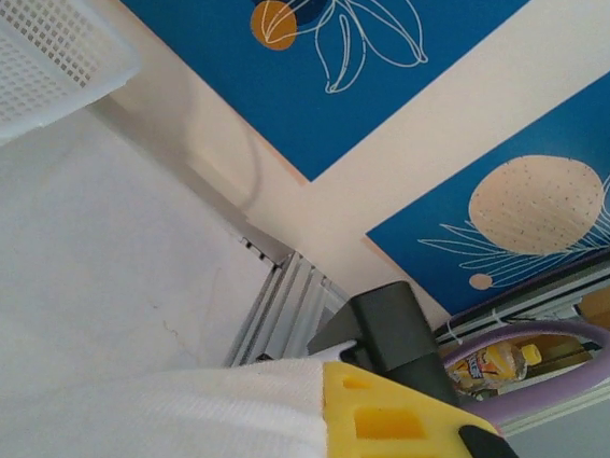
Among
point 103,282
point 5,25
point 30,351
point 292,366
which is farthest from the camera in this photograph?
point 5,25

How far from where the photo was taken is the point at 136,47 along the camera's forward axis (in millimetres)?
603

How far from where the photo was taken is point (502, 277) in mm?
676

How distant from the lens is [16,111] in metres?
0.519

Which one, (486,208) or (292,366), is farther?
(486,208)

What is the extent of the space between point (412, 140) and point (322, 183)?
0.154 m

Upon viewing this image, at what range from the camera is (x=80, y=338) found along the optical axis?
17.70 inches

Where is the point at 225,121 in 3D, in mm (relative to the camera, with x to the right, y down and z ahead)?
(-119, -162, 637)

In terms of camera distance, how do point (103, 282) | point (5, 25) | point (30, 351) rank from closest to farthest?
point (30, 351) → point (103, 282) → point (5, 25)

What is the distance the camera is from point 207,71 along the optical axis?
23.48 inches

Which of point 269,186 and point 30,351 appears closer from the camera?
point 30,351

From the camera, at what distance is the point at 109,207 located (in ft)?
1.801

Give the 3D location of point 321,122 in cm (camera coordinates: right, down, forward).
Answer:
(2.3, -15.1, 59.8)

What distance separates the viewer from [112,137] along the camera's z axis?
60.6 cm

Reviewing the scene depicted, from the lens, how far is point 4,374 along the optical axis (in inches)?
15.49

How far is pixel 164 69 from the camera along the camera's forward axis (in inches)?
24.08

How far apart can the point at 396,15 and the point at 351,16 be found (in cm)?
5.4

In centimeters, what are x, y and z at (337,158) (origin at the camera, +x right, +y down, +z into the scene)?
(4.8, -10.3, 62.5)

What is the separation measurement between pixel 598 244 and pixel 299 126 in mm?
468

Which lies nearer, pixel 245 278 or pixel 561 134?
pixel 561 134

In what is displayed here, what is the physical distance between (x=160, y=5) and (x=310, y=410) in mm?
617

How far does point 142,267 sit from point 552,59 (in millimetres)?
553

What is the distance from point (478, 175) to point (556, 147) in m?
0.102
